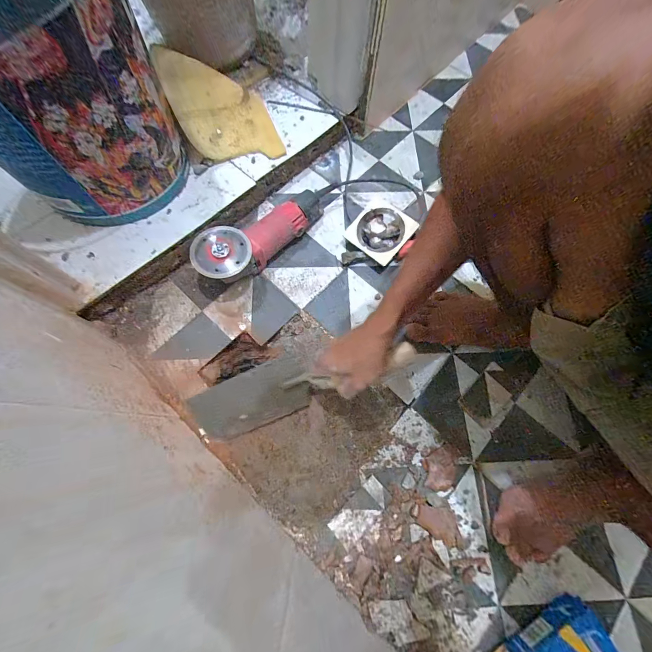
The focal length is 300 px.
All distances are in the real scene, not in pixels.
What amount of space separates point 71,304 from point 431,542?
0.63 metres

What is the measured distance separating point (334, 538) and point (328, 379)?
0.23 metres

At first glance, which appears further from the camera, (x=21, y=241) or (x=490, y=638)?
(x=21, y=241)

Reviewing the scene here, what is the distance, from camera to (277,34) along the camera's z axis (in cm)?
71.1

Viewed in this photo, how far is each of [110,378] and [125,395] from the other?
1.11 inches

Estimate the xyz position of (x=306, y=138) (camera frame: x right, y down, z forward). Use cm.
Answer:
(-4.0, -38.6, 60.7)

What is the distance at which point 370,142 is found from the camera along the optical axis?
0.69m

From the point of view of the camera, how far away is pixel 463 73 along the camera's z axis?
780 millimetres

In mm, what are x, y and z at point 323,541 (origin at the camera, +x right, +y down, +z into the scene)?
(-4, 309, 425)

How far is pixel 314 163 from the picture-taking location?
65.3cm

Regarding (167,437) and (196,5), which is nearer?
(167,437)

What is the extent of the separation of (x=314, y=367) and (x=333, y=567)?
0.901 ft

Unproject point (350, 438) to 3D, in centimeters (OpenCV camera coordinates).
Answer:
(3.9, 18.2, 47.6)

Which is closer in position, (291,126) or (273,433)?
(273,433)

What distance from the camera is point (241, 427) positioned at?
1.542 feet

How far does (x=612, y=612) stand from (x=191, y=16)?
1247mm

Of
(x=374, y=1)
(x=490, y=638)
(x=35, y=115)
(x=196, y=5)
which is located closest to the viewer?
(x=35, y=115)

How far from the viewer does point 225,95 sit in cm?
56.9

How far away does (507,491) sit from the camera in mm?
429

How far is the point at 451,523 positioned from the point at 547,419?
0.735 feet

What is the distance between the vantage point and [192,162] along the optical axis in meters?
0.55

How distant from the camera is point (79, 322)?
0.44m

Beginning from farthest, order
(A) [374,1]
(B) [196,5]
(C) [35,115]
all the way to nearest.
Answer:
(B) [196,5]
(A) [374,1]
(C) [35,115]
